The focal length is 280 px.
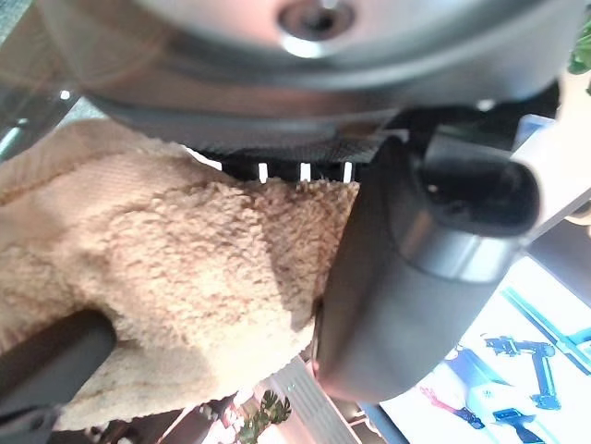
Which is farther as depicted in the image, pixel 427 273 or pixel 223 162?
pixel 223 162

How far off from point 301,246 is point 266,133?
0.141 feet

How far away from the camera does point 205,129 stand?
6.9 centimetres

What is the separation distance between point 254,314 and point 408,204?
0.225ft

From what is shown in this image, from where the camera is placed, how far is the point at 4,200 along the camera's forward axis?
0.092 m

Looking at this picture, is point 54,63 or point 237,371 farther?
point 54,63

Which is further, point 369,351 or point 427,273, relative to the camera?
point 369,351

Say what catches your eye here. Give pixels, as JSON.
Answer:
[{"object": "cloth", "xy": [166, 277]}]

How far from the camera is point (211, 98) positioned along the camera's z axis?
61 millimetres

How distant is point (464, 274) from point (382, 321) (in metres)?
0.028

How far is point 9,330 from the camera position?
3.16 inches

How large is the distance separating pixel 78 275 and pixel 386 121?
10.5 cm

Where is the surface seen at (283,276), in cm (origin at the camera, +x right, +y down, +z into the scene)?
(-0.9, 1.5, 10.2)

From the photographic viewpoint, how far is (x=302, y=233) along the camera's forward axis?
0.321 ft

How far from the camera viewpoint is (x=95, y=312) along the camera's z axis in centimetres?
9.5

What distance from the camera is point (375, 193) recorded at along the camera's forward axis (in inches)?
2.75

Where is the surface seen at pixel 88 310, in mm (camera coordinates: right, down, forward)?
(-74, 25, 95)

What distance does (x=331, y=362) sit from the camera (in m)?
0.099
